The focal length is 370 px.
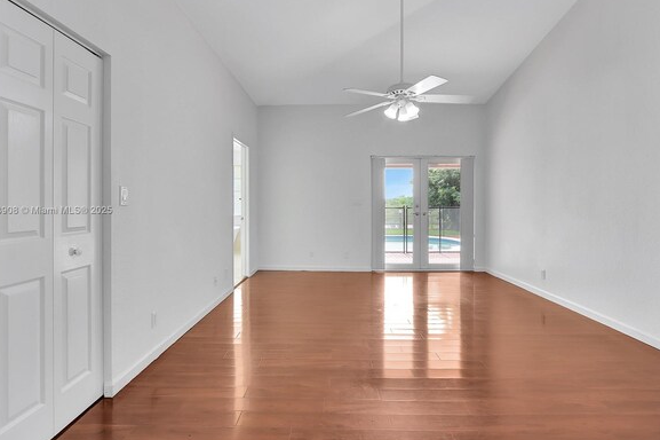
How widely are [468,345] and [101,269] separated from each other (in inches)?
107

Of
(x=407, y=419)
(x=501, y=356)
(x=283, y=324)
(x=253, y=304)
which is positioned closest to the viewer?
(x=407, y=419)

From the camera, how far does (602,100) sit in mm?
3562

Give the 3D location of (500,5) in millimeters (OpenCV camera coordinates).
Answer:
(1791, -2257, 3802)

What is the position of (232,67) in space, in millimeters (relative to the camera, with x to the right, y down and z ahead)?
(-1253, -1972, 4699)

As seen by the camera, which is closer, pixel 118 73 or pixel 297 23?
pixel 118 73

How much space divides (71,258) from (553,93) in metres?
5.05

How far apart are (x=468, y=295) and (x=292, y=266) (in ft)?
10.0

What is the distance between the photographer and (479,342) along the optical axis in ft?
10.2

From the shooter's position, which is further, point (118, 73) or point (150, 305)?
point (150, 305)

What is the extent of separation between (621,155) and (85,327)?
436 centimetres

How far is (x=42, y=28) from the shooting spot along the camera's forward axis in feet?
5.59

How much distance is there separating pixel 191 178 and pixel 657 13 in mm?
4163

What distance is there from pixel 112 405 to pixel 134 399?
0.11m

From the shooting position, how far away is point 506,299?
4532 mm

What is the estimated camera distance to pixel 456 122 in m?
6.45

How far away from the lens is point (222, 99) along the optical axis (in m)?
4.48

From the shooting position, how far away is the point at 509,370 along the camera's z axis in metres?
2.56

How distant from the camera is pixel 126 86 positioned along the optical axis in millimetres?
2336

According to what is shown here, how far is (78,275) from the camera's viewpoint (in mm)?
1982

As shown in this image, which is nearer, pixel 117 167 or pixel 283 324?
pixel 117 167

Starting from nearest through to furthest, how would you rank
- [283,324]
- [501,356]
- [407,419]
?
[407,419] → [501,356] → [283,324]

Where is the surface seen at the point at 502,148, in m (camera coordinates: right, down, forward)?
(2.73, -1.14, 5.78)
